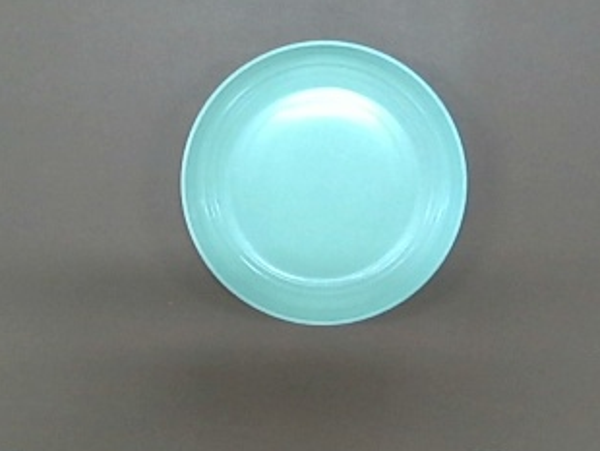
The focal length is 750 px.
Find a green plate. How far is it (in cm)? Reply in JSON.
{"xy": [322, 157], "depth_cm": 53.8}
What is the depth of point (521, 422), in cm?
55.7
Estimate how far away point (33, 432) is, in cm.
56.4
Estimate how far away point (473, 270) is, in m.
0.549
